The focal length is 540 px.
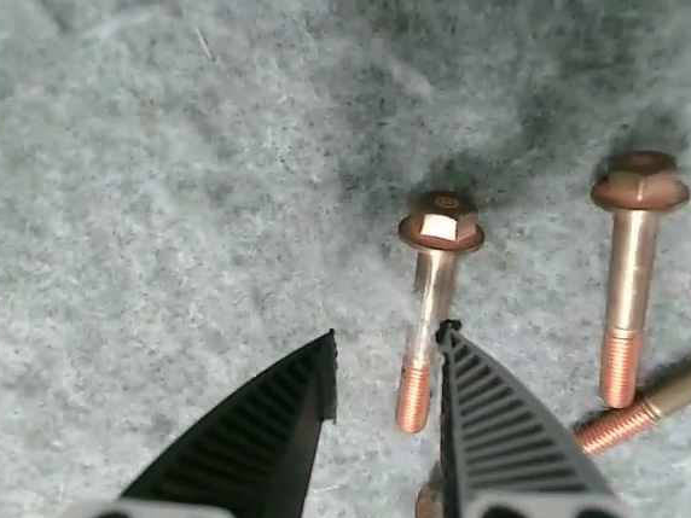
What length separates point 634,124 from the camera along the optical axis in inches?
5.08

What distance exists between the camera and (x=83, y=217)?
0.457 ft

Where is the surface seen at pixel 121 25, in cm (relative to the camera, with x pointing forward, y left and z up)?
(12.0, 4.8, 5.0)

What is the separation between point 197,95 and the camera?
0.414 ft

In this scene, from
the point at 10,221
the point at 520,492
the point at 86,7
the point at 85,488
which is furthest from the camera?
the point at 85,488

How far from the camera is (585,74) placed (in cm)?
12.4

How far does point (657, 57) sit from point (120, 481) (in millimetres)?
193

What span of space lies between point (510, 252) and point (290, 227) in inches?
2.28

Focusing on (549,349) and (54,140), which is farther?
(549,349)

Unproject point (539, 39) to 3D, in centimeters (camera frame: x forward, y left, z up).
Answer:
(12.1, -4.3, 4.8)

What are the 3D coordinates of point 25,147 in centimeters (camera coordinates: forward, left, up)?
(13.2, 7.6, 2.6)

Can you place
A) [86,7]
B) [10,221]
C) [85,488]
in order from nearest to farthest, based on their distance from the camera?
[86,7], [10,221], [85,488]

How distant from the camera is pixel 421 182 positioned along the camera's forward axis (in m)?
0.135

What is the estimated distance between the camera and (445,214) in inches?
5.03

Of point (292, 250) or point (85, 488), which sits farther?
point (85, 488)

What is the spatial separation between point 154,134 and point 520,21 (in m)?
0.087

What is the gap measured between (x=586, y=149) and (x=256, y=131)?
7.9 cm

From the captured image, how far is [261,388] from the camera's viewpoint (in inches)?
4.33

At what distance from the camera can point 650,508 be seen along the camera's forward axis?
0.600 feet

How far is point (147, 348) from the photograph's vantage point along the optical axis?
0.513ft

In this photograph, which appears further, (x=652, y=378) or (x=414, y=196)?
(x=652, y=378)

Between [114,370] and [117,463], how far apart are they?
1.41 inches
